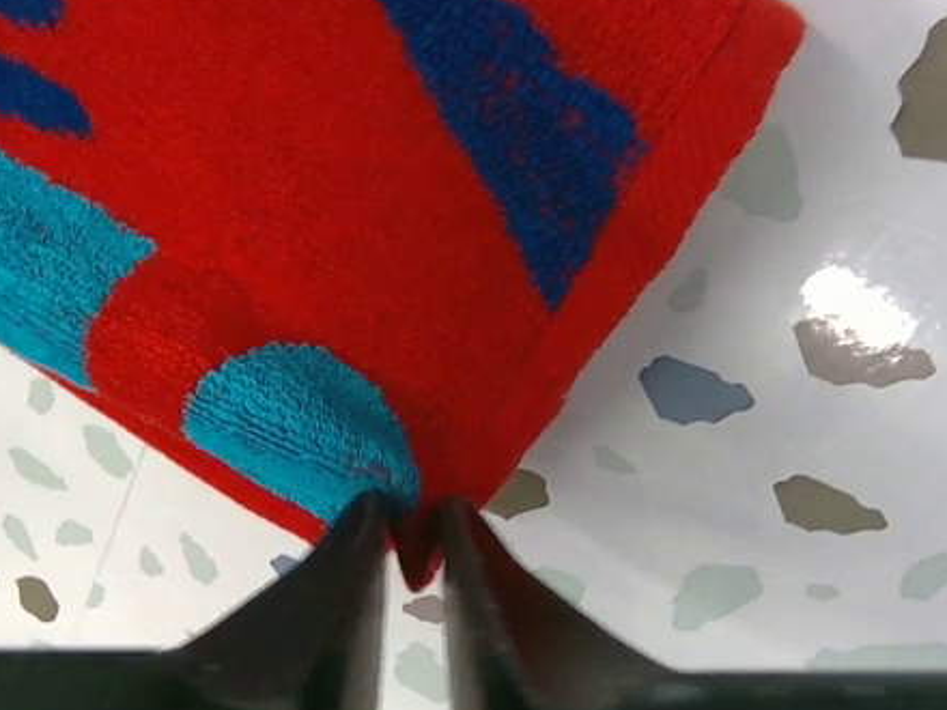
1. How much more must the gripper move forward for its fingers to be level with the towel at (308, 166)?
About 37 mm.
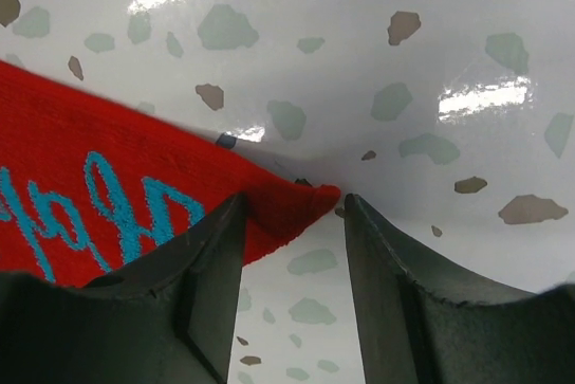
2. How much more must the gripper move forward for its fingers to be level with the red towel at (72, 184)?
About 15 mm.
